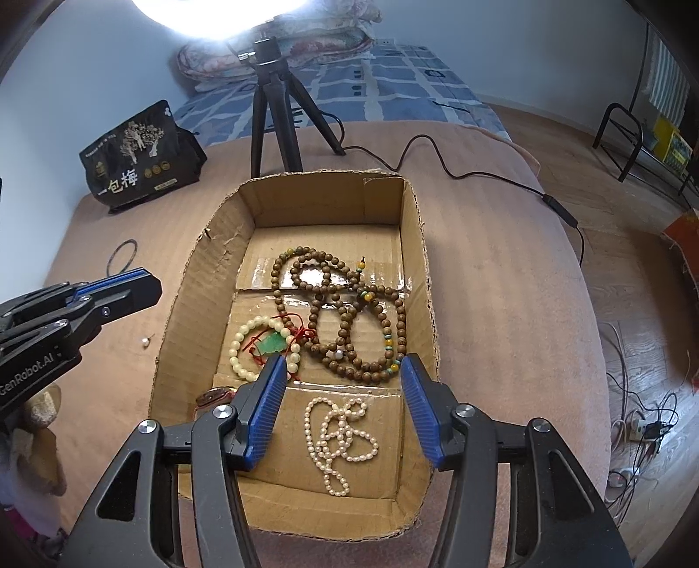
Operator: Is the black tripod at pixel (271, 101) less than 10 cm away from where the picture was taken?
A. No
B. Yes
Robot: A
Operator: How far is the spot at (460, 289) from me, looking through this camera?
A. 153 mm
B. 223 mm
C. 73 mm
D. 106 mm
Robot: B
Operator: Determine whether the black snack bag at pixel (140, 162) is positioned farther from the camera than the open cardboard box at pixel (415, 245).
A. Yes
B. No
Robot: A
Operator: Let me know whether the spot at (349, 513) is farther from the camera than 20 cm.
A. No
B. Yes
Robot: A
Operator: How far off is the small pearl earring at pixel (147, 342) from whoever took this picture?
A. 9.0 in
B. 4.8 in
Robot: A
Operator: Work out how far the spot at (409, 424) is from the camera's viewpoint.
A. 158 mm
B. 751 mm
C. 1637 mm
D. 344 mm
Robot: A
